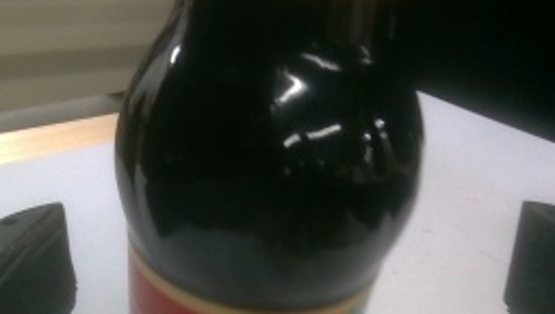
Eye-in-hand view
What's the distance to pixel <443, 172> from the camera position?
0.473 m

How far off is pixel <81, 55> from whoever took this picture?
1.533 m

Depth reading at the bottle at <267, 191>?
0.063 m

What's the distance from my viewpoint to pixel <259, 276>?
0.080 m

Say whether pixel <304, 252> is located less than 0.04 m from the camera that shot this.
no

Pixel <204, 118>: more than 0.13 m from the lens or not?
no

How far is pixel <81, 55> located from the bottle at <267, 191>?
1.643 m

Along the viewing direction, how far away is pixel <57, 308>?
0.081 m

